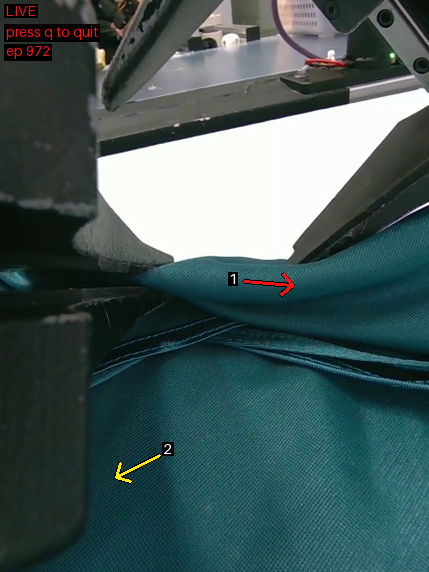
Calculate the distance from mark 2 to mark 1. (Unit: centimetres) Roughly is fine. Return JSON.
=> {"value_cm": 8}
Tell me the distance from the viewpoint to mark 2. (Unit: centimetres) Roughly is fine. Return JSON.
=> {"value_cm": 11}
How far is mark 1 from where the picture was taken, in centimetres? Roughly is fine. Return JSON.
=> {"value_cm": 11}
